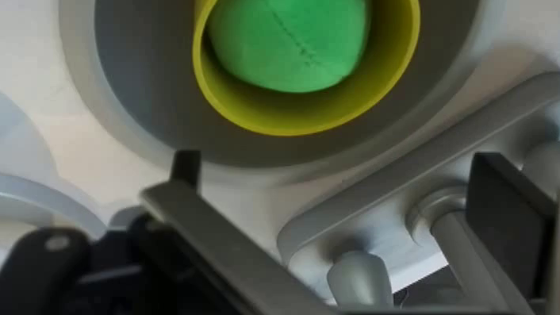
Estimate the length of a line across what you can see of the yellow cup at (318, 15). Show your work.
Real size ≈ 7.3 cm
Edges: (196, 6), (419, 24)
Apparent size = √((419 - 196)² + (24 - 6)²) = 224 px
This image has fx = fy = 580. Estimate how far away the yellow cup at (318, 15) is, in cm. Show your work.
Distance from the camera = focal length · real size / apparent size = 580 · 7.3 / 224 = 18.9 cm
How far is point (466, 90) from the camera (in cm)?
24.3
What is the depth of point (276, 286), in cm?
8.9
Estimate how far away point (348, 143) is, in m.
0.25
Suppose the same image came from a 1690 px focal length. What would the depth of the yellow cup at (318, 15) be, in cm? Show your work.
Distance from the camera = focal length · real size / apparent size = 1690 · 7.3 / 224 = 55.1 cm
